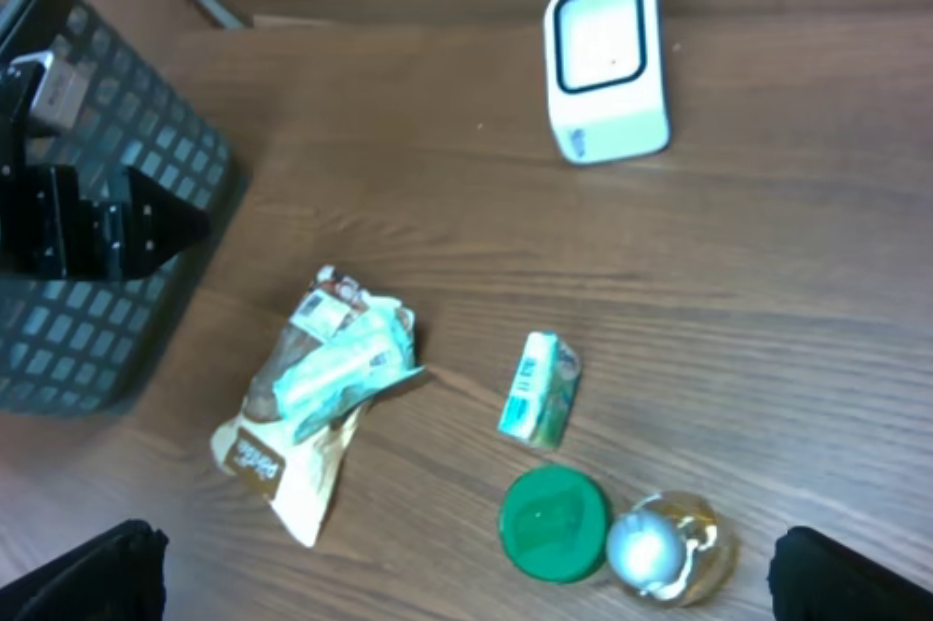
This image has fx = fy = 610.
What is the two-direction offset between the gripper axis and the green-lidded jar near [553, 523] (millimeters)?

right 38 millimeters / down 171 millimeters

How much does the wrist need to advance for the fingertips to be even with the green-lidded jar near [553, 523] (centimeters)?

19.7 centimeters

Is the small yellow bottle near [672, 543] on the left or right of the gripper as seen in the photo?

right

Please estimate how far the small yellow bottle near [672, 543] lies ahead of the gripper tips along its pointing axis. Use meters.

0.115 meters

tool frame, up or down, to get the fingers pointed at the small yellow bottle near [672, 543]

down

